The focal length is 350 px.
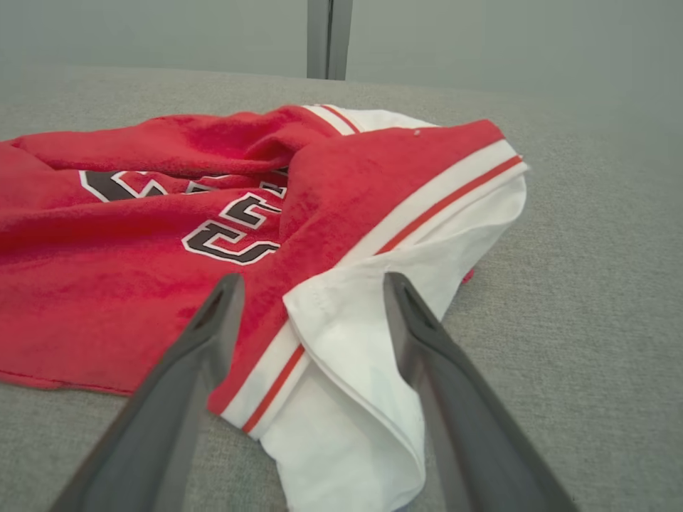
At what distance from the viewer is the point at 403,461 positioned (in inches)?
5.18

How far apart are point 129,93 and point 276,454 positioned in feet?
1.13

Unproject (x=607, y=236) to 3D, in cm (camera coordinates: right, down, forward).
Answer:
(16.5, -1.2, 23.5)

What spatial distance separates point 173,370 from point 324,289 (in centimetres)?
7.9

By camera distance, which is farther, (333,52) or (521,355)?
(333,52)

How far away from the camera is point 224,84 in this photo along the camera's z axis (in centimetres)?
34.5

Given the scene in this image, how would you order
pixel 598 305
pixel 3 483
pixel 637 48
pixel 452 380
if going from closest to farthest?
pixel 452 380
pixel 3 483
pixel 598 305
pixel 637 48

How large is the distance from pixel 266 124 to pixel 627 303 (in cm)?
22.4

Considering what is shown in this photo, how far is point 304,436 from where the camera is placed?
0.14 m

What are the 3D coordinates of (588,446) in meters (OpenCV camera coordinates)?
(0.102, 0.079, 0.154)

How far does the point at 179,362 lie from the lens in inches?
2.84

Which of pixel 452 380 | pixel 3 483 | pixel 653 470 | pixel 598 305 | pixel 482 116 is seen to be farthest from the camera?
pixel 482 116

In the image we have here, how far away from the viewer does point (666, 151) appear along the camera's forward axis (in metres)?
0.33

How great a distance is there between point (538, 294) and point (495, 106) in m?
0.24

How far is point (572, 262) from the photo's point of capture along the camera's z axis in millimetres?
216

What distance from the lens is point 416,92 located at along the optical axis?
0.37m

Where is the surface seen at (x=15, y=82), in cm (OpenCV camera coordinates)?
(-34.4, -18.6, 32.3)

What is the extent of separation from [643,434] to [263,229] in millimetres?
197

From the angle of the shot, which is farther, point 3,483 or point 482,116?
point 482,116

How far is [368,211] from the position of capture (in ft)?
0.49

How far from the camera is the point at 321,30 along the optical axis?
60.2cm

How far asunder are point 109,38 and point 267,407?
78.7 cm

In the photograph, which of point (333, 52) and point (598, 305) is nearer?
point (598, 305)
